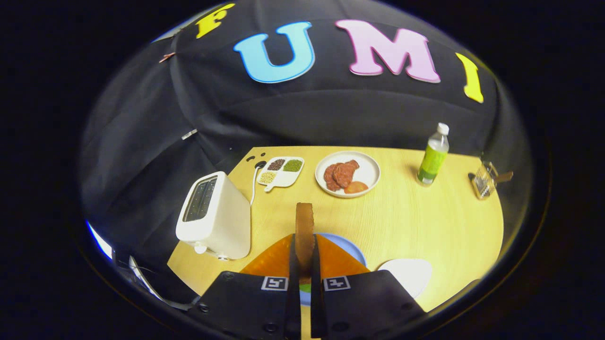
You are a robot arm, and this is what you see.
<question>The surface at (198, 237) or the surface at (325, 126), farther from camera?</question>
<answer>The surface at (325, 126).</answer>
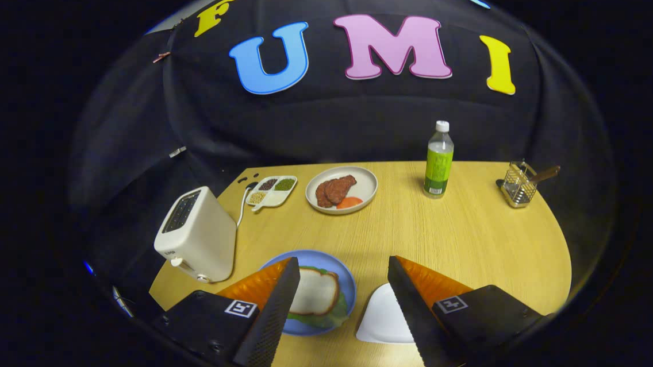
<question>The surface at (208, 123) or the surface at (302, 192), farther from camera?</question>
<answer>The surface at (208, 123).</answer>
